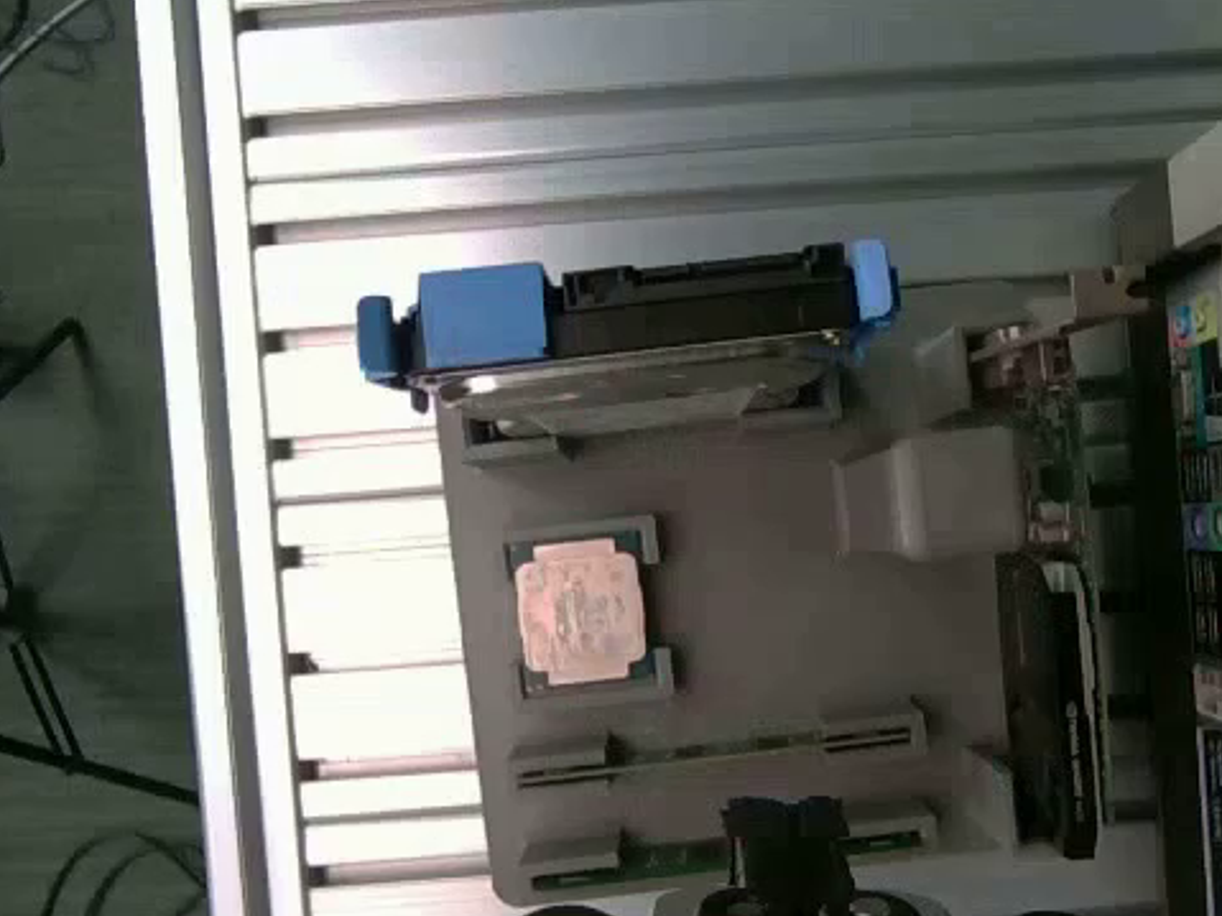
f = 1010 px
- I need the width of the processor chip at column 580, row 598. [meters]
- I'd put it at 0.043 meters.
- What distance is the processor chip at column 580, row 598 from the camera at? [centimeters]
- Close to 34.2 centimeters.
